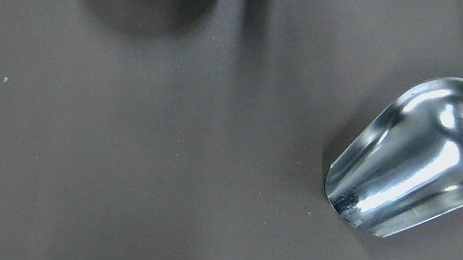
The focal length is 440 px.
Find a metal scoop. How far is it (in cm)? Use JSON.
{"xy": [410, 170], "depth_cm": 35.4}
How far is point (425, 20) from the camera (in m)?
0.406
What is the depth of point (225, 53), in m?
0.407
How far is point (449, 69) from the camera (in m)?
0.394
